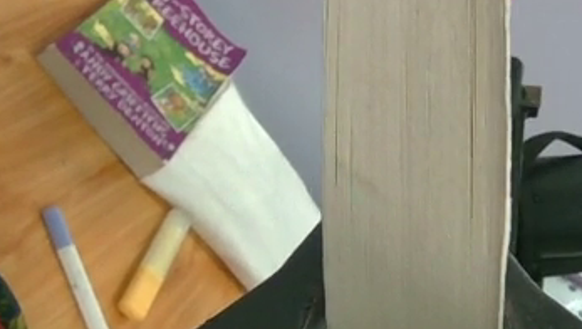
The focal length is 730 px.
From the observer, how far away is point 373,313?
0.329ft

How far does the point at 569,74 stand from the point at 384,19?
0.71 m

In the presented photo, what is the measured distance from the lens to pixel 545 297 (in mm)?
96

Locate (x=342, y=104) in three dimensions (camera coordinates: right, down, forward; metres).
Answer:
(0.008, -0.008, 0.103)

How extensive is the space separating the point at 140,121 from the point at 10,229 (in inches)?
5.61

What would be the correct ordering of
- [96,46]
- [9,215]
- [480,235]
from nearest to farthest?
[480,235], [9,215], [96,46]

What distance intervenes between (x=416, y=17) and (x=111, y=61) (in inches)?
22.49

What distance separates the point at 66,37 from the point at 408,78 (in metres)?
0.55

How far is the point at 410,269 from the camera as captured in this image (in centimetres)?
10.0

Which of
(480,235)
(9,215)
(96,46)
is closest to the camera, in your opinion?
(480,235)

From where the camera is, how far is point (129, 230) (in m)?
0.63

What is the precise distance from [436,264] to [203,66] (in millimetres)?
653

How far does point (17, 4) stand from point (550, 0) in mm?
502

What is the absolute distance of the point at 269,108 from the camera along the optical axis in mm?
910

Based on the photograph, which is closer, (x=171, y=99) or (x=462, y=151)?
(x=462, y=151)

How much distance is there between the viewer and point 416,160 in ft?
0.33

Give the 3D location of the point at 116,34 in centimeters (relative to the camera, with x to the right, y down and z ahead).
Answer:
(-14.8, -11.4, 66.1)

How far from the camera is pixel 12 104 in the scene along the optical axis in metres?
0.58

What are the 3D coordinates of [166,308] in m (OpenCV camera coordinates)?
(-0.100, 0.120, 0.635)

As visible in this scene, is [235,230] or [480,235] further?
[235,230]

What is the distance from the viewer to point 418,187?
0.10 meters

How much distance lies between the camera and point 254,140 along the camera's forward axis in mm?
788

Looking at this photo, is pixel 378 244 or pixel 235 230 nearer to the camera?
pixel 378 244
